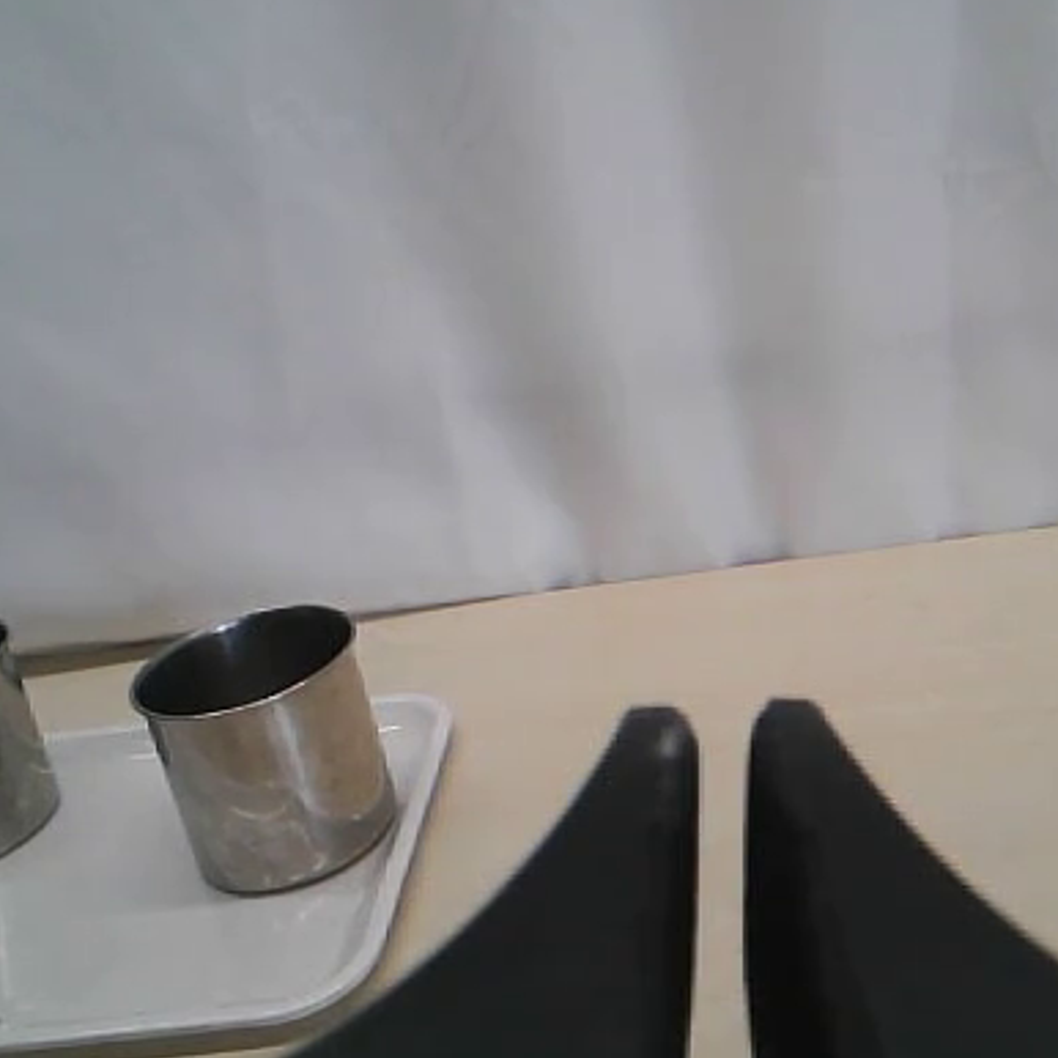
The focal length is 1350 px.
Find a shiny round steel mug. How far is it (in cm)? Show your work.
Position in the image: (308, 768)
Edge pixels: (228, 620), (314, 878)
Size in pixels = sqrt((314 - 228)**2 + (878 - 620)**2) = 272 px
True size ~ 11.0 cm
Distance = focal length * true size / size in pixels = 1350 * 11.0 / 272 = 54.6 cm
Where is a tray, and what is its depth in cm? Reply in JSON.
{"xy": [89, 938], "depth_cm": 49.9}
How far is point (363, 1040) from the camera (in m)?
0.066
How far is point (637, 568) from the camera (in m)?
0.733
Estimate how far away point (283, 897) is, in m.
0.506
